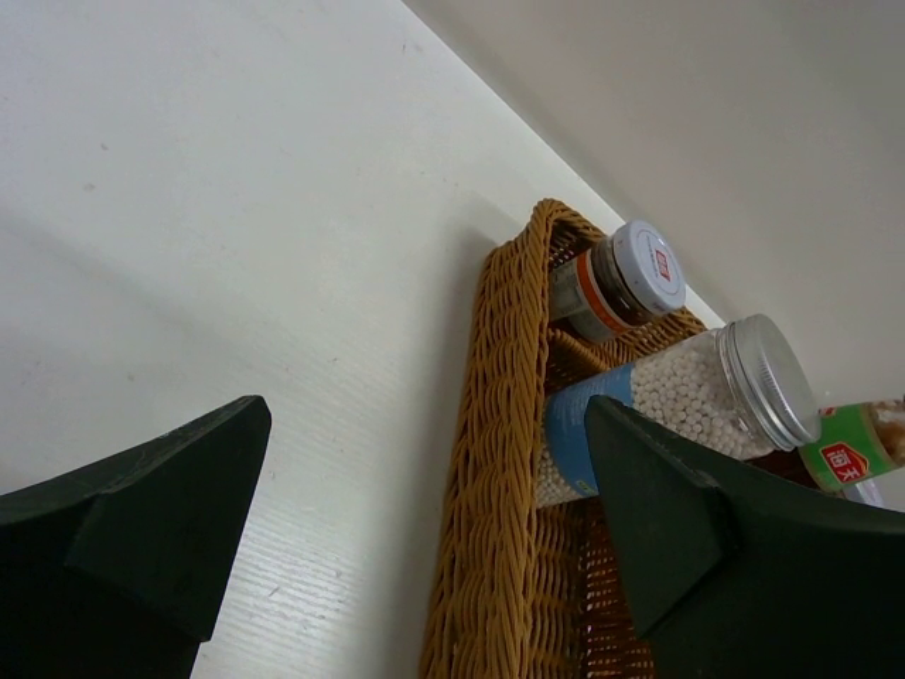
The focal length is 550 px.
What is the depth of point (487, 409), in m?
0.295
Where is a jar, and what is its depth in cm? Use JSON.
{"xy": [624, 283], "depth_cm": 32.4}
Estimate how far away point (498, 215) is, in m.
0.440
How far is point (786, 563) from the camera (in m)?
0.062
